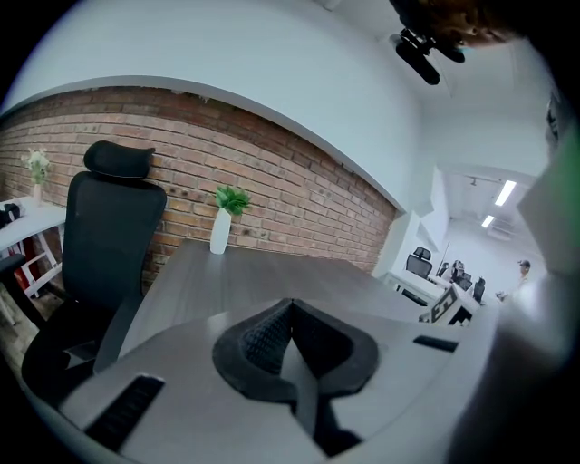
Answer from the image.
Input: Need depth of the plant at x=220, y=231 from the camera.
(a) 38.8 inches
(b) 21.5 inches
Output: b
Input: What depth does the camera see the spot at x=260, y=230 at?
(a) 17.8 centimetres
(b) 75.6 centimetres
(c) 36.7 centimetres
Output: b
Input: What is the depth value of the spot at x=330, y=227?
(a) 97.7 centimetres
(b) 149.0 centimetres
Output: a
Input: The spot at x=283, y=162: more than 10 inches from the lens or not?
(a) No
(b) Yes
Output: b
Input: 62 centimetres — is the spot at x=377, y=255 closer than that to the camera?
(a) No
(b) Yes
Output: a
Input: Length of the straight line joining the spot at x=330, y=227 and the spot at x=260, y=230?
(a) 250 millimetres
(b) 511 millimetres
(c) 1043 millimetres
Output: b
